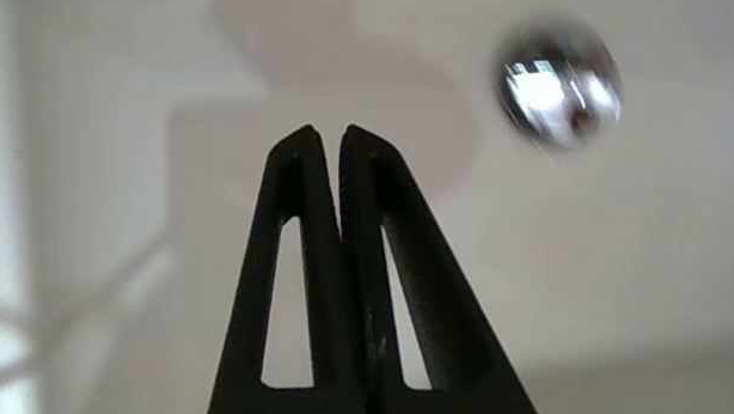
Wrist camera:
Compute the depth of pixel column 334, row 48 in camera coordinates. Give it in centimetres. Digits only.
45
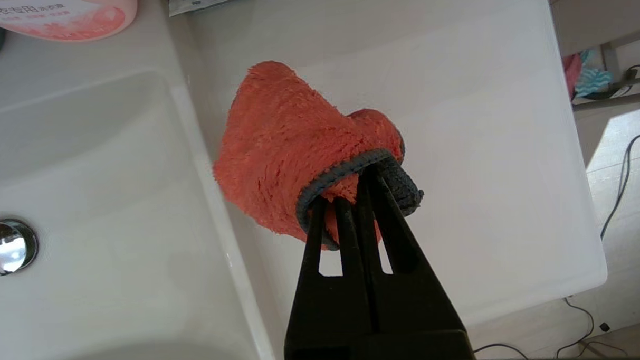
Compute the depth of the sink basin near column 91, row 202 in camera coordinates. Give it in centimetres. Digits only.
42
